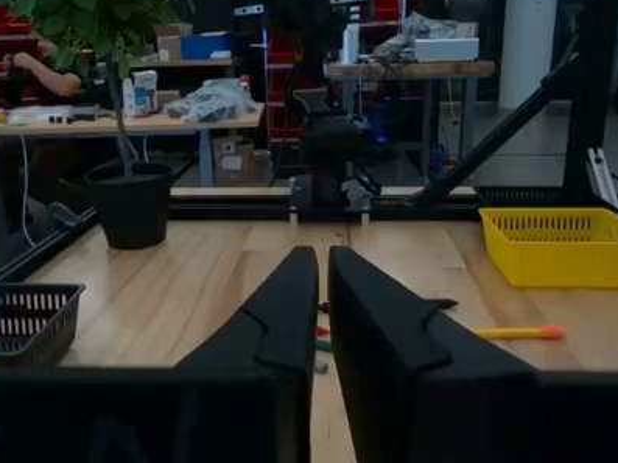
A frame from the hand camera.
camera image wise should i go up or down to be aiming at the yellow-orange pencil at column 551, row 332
down

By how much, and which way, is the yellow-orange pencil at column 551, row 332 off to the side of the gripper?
right by 23.0 centimetres

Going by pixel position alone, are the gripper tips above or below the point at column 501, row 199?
below

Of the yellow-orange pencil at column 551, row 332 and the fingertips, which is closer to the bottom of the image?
the yellow-orange pencil at column 551, row 332

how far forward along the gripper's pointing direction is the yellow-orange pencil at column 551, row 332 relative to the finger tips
approximately 28.2 centimetres

